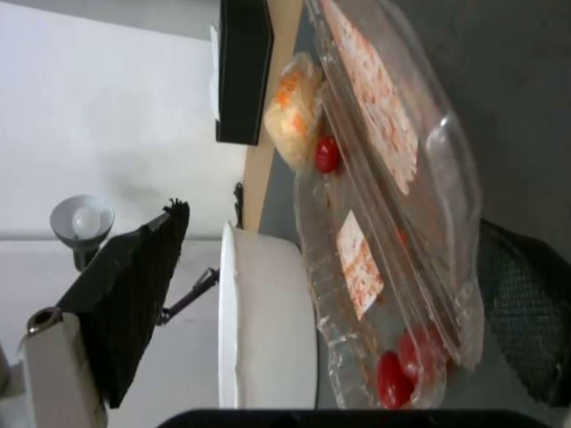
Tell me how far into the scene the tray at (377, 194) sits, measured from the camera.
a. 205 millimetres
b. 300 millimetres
a
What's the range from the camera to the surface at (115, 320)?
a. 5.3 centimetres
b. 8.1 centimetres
b
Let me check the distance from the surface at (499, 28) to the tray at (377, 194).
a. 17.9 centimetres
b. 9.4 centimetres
b
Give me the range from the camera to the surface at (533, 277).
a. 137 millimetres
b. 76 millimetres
b
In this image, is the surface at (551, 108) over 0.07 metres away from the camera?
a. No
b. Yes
b
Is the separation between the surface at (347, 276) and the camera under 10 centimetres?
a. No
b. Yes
a
